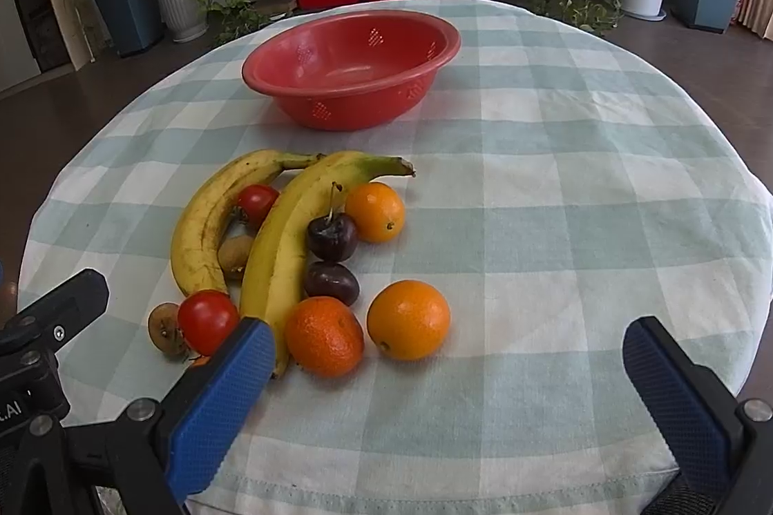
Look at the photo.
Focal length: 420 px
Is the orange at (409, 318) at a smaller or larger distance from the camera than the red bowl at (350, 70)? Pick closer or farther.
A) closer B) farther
A
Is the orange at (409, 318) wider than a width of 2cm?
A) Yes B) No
A
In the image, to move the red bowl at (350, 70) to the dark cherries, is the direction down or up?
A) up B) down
B
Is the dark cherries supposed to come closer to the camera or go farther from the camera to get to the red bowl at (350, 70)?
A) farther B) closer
A
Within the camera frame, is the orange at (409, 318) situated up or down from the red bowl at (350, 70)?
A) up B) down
B
